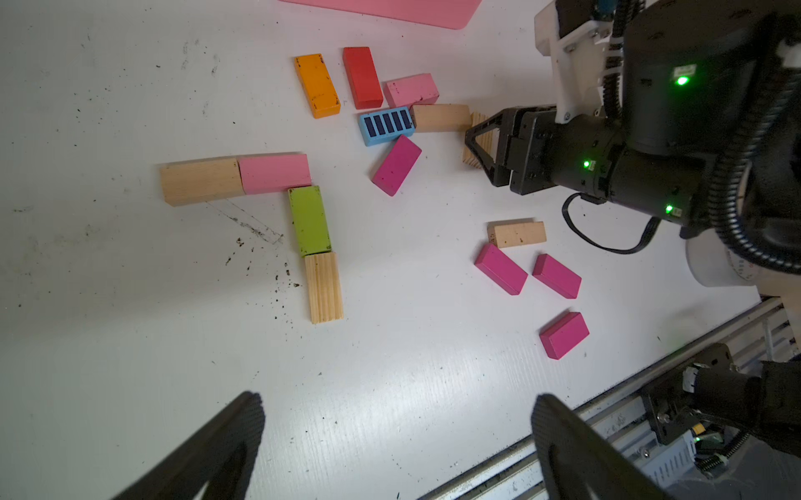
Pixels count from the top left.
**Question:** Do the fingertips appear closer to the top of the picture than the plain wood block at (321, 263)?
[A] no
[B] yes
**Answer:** A

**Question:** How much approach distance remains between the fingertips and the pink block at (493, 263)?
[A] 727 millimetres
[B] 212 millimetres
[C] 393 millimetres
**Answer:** B

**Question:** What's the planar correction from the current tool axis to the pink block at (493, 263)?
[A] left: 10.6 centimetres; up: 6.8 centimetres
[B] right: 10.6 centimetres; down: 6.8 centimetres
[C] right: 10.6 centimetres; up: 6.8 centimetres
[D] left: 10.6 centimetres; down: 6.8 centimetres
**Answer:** B

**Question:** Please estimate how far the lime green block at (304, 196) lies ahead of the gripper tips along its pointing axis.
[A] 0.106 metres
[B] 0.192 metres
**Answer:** B

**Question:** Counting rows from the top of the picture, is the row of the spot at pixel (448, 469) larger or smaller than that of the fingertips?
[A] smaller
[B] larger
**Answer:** B

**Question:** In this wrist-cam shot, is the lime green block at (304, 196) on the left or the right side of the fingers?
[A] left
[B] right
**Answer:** A

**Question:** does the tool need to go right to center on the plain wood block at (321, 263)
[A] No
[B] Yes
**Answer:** A

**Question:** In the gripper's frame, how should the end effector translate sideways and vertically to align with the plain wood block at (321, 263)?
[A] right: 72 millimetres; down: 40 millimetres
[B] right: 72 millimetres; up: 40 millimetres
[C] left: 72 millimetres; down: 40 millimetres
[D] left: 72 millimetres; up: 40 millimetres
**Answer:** C

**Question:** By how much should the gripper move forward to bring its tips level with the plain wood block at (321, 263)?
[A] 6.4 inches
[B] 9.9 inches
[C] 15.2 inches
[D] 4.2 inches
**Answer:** A

